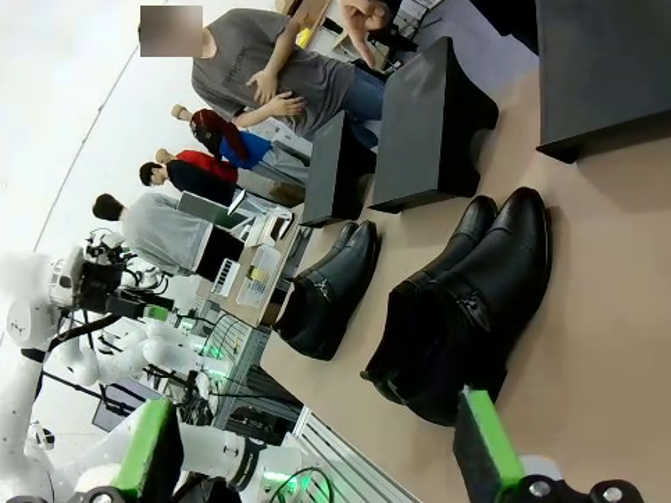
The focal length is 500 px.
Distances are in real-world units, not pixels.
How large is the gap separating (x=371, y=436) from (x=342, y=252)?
371 millimetres

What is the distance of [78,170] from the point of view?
3473 mm

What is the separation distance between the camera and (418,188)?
71.3 cm

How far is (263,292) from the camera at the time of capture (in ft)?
7.419

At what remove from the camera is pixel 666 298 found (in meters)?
0.345

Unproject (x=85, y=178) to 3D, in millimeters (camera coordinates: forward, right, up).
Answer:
(3506, -1908, 576)

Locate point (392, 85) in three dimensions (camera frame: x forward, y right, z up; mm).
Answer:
(864, 104, 296)

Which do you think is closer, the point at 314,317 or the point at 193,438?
the point at 314,317

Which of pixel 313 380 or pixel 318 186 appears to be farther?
pixel 318 186

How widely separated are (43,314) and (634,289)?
0.887 meters

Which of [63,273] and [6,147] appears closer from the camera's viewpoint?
[63,273]

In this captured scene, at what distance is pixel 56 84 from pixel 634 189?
13.061 ft

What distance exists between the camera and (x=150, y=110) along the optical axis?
3639 millimetres

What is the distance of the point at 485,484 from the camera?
107 mm

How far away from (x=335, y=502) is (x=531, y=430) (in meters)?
0.617

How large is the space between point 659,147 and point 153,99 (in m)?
3.820

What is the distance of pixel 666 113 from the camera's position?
343mm

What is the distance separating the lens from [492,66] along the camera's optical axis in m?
2.599

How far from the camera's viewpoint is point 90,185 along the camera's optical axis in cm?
352.6

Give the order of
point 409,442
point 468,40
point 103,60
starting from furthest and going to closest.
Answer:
point 103,60
point 468,40
point 409,442

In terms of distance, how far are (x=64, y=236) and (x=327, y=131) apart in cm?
306.9

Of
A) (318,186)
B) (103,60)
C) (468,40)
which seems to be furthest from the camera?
(103,60)

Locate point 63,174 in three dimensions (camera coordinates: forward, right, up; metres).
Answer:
(3.422, -2.066, 0.608)
